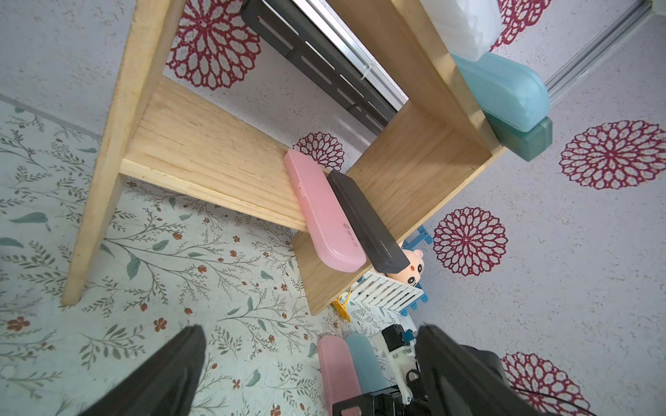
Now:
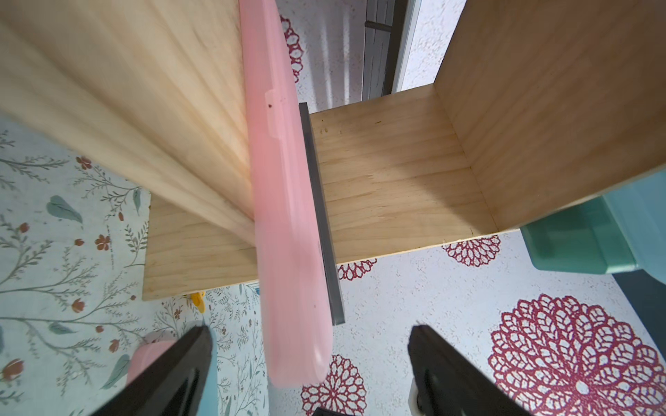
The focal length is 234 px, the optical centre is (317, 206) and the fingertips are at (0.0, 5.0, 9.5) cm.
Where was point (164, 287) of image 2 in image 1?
[318, 303]
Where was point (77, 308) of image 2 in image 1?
[284, 316]
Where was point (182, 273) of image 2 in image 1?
[323, 291]
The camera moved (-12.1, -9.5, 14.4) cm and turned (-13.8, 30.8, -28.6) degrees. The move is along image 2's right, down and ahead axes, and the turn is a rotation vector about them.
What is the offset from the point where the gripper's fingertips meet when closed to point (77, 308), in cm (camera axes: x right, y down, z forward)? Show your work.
In image 1: (284, 316)
Lens distortion: small
With the camera's turn undone = (284, 316) rotated by (13.8, -30.8, 28.6) degrees = (91, 206)
Shift in y = 206 - 308 = -102 px
Pixels from centre = 206 - 206 = 0 px
Depth = (focal length × move down - pixels from centre × move ahead) / shift = (234 × (-9.5) - 0 × 14.4) / (-102) = (-2223 - 0) / (-102) = -2223 / (-102) = 21.8 cm
Right of the camera ≈ -22.4 cm
Down from the camera ≈ 9.0 cm
Offset = (right, down, depth) - fingertips = (-22.4, 9.0, 21.8) - (0.0, 5.0, 9.5) = (-22.4, 4.0, 12.3) cm
Between the fingers? no
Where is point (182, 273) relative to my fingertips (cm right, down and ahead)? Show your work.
In image 1: (323, 291)
Lens distortion: small
With the camera's turn undone = (323, 291) rotated by (13.8, -30.8, 28.6) degrees = (159, 199)
Shift in y = 199 - 273 = -74 px
Pixels from centre = 199 - 206 = -7 px
Depth = (focal length × move down - pixels from centre × move ahead) / shift = (234 × (-9.5) - (-7) × 14.4) / (-74) = (-2223 - (-100.8)) / (-74) = -2122.2 / (-74) = 28.7 cm
Right of the camera ≈ -16.5 cm
Down from the camera ≈ 7.7 cm
Offset = (right, down, depth) - fingertips = (-16.5, 7.7, 28.7) - (0.0, 5.0, 9.5) = (-16.5, 2.7, 19.2) cm
Between the fingers? no
